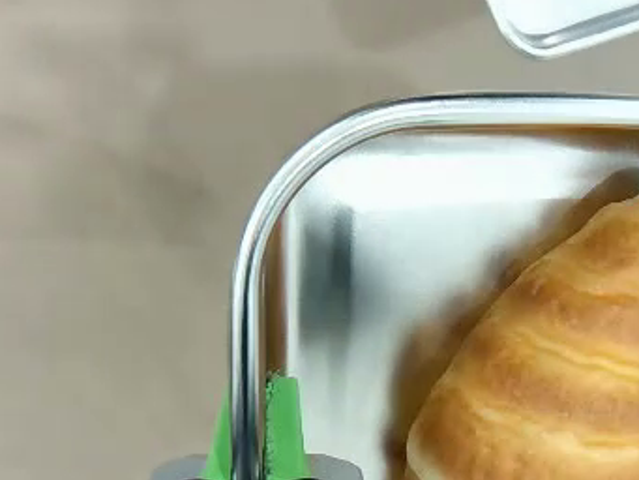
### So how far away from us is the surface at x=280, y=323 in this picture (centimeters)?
approx. 17.5 cm

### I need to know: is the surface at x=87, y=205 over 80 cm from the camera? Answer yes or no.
no

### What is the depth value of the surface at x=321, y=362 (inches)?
approx. 7.1 in

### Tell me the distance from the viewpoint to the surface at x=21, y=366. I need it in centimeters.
approx. 33.6 cm

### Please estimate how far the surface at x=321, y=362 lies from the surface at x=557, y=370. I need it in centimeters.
approx. 6.3 cm

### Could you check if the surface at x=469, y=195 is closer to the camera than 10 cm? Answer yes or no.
no

